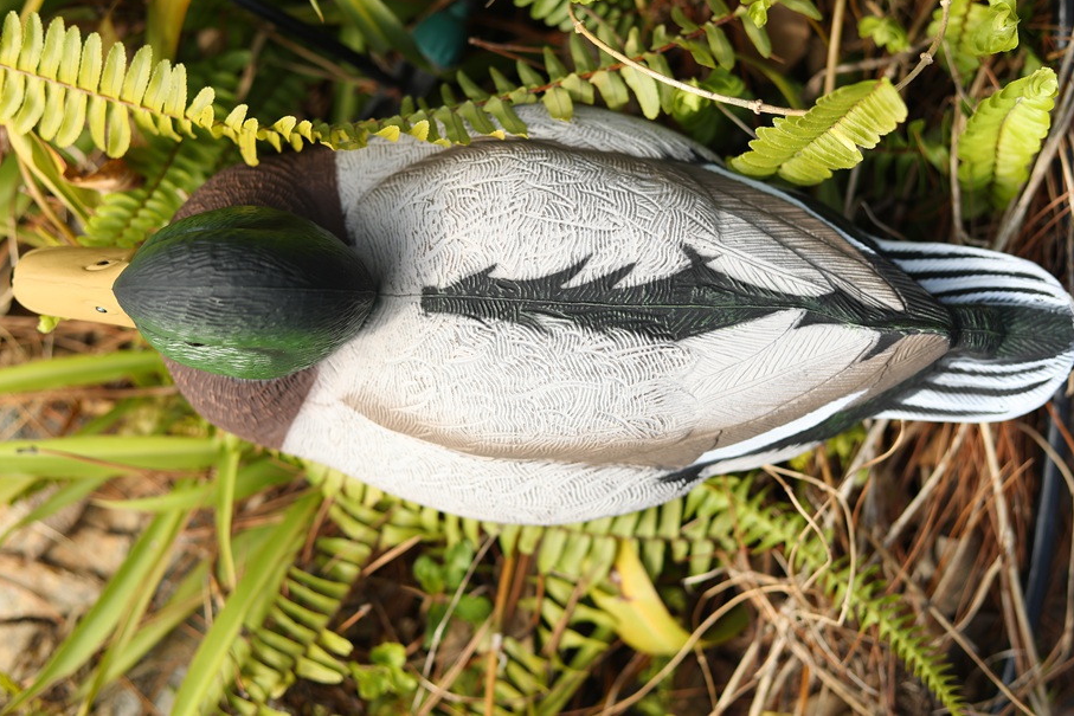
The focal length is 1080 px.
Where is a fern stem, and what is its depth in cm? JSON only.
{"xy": [679, 84], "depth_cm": 40.1}
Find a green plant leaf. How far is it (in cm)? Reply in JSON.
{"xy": [111, 602], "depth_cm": 50.5}
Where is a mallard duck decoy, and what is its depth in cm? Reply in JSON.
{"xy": [555, 320], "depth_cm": 37.0}
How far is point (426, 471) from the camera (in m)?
0.403
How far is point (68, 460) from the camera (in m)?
0.478
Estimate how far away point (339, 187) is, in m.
0.414
